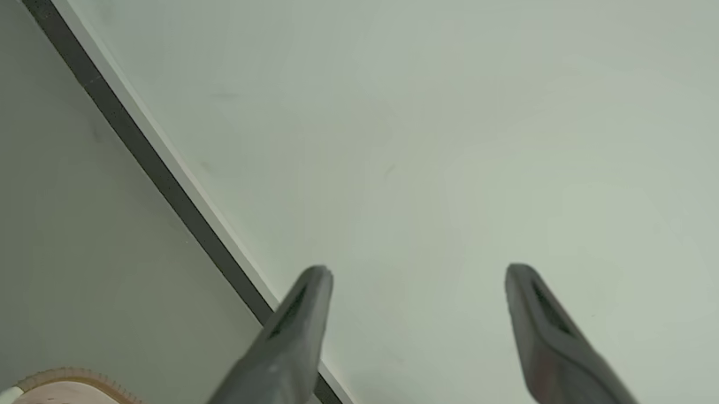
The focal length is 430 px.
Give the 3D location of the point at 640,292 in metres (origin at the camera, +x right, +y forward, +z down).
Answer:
(0.502, 0.706, 0.159)

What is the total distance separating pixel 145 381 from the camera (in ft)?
1.981

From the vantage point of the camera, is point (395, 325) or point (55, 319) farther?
point (395, 325)

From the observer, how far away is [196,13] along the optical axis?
2.110 ft

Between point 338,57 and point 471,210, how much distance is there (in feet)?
1.018

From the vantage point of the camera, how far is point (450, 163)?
67.1 centimetres

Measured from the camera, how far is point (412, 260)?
2.461 feet

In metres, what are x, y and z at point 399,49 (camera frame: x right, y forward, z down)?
(0.057, 0.618, -0.210)

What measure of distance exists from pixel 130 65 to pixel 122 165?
0.498 feet

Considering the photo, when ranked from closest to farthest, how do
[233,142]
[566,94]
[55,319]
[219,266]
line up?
[55,319] < [566,94] < [233,142] < [219,266]

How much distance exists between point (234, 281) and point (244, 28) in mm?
433

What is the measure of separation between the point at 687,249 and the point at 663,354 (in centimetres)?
23.9

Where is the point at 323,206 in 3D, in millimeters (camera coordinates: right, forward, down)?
(-58, 735, 8)

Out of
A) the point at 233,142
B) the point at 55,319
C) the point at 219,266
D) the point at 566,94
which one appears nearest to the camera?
the point at 55,319

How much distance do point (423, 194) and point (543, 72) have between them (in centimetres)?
25.1

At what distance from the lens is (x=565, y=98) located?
60.6cm

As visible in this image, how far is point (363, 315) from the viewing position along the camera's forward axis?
81.6 centimetres

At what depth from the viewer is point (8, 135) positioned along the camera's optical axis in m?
0.578

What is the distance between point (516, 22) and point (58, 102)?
0.648 metres

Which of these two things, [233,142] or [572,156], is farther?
[233,142]

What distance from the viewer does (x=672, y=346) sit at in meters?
0.739

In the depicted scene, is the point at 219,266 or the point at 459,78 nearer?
the point at 459,78

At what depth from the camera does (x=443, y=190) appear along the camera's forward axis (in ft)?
2.262
